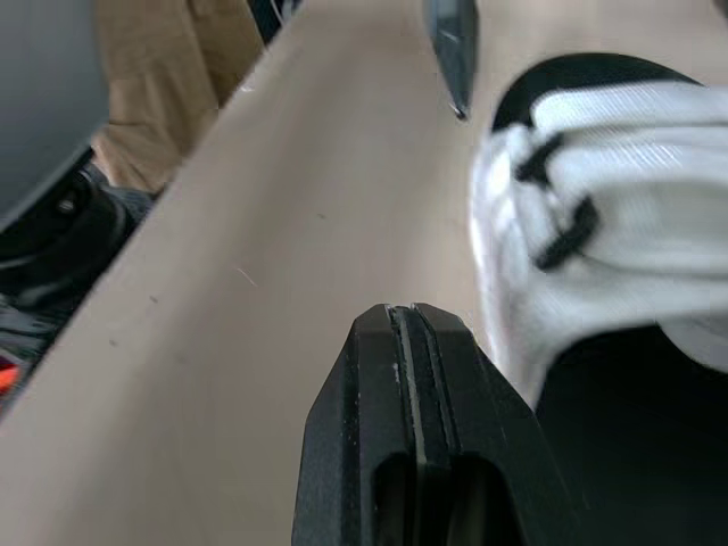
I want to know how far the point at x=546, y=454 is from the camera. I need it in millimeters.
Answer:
61
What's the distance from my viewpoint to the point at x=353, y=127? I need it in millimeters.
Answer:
190
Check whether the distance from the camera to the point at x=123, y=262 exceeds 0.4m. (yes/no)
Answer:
No.
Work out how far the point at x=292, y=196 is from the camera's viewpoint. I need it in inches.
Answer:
6.7
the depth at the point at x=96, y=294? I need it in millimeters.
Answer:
151
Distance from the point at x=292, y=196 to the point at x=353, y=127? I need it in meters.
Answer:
0.045
